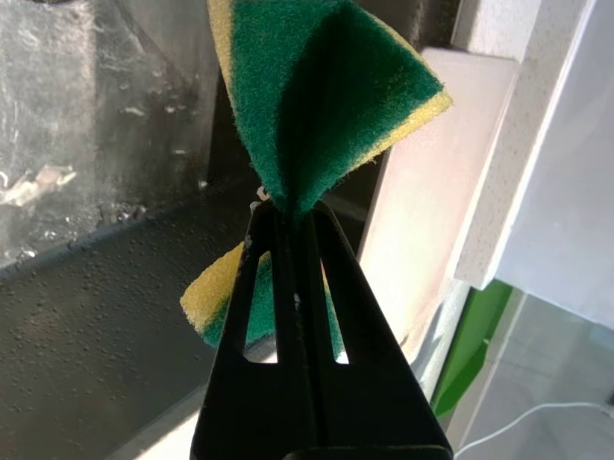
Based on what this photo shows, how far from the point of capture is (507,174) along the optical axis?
0.605 metres

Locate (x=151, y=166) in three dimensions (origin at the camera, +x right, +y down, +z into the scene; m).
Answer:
(-0.152, -0.062, 0.463)

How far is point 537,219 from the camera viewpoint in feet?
1.996

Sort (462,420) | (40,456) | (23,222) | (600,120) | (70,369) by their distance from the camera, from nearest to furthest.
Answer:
1. (40,456)
2. (70,369)
3. (23,222)
4. (600,120)
5. (462,420)

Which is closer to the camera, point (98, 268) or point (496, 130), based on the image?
point (98, 268)

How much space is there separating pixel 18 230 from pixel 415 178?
33.4 centimetres

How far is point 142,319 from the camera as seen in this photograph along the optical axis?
0.369 m

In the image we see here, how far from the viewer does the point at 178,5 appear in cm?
42.8

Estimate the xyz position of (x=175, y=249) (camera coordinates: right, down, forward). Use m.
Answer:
(-0.123, 0.019, 0.445)

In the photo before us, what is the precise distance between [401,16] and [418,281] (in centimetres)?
26.8

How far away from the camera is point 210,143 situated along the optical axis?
0.515 meters

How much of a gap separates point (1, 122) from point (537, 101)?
0.524 meters

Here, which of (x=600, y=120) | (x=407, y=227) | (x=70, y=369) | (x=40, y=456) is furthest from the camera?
(x=600, y=120)

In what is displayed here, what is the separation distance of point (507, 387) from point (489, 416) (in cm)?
10.6

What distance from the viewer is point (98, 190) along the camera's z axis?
0.425m

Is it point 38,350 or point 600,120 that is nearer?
point 38,350

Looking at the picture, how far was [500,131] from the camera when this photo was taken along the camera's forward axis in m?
0.585

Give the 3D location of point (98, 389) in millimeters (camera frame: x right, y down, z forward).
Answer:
(-139, 107, 311)

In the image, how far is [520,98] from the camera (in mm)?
565

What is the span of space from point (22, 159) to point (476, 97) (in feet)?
1.283

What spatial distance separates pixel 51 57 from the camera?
0.355 meters

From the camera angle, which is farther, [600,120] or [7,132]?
[600,120]

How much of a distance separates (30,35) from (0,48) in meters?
0.024
